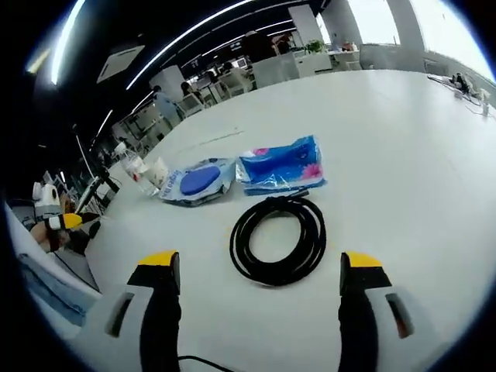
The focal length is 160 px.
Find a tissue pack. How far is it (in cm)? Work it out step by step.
Location: (283, 164)
Opposite edges: (235, 179), (321, 159)
Size in the image = √((321 − 235)² + (179 − 159)²) = 88 px
Real size ≈ 14.1 cm
Depth = focal length × real size ÷ size in the image = 160 × 14.1 ÷ 88 = 25.6 cm
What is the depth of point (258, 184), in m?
0.257
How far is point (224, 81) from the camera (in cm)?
255.8
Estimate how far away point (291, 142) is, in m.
0.324
